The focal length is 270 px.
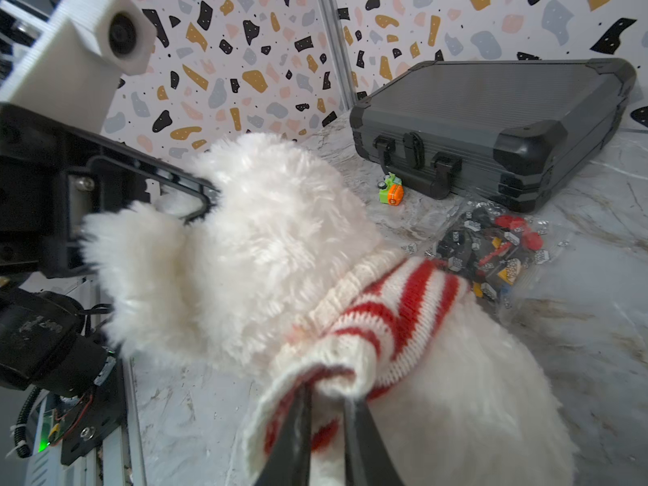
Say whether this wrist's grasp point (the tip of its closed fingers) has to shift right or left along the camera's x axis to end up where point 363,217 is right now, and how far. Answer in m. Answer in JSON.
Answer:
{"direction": "right", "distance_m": 0.018}

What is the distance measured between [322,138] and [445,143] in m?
0.400

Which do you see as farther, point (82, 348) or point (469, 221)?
point (82, 348)

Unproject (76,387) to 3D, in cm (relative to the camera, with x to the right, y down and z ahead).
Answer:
(-31.4, 17.2, 35.4)

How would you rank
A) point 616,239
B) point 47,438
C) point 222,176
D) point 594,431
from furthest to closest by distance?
point 47,438, point 616,239, point 594,431, point 222,176

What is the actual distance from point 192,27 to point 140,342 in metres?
0.688

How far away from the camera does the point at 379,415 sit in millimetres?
92

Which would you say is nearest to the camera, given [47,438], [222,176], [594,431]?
[222,176]

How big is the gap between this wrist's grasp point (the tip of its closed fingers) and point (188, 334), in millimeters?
53

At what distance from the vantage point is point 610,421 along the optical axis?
196 mm

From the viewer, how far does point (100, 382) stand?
366mm

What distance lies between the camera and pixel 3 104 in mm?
106

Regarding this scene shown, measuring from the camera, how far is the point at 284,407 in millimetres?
87

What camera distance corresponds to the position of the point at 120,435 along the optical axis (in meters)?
0.319

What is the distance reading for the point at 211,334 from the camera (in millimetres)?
103

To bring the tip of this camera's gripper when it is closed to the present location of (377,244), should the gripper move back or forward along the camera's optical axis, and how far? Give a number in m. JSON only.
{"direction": "forward", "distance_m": 0.031}

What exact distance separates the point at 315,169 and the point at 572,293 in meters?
0.288

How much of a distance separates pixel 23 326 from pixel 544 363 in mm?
513

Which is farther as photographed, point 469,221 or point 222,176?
point 469,221

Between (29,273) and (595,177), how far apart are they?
0.537 meters

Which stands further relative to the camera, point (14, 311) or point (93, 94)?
point (14, 311)

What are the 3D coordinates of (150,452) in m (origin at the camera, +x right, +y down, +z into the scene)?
(-0.183, 0.207, 0.293)

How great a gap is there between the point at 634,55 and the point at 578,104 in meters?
0.195

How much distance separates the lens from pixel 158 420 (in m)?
0.315

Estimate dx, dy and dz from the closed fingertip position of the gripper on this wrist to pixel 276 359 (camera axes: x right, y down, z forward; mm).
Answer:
(-18, -10, 5)

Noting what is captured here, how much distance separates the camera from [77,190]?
0.129 meters

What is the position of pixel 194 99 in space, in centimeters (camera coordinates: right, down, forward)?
(-28.8, -30.2, 61.1)
